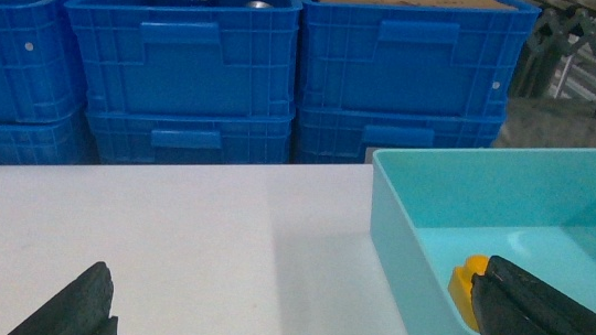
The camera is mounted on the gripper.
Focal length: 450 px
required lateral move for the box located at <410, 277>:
Right
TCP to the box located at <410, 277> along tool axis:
7.4 inches
